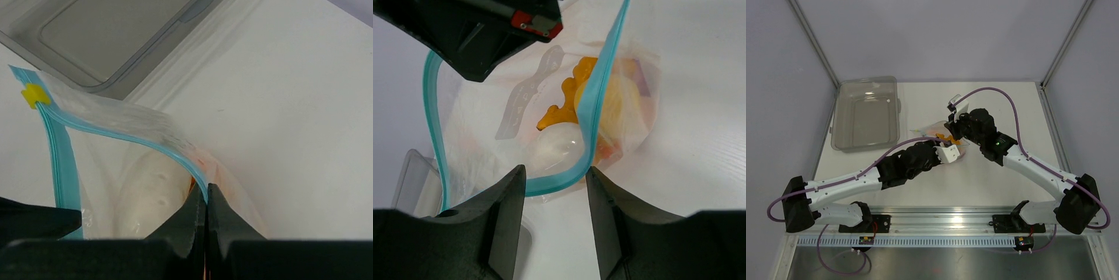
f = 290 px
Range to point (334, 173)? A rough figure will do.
About 38 cm

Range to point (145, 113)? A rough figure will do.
About 43 cm

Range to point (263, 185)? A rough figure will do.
About 38 cm

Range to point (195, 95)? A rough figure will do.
About 45 cm

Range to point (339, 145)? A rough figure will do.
About 40 cm

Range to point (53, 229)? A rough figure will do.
About 15 cm

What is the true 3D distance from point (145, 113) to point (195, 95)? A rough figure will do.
About 8 cm

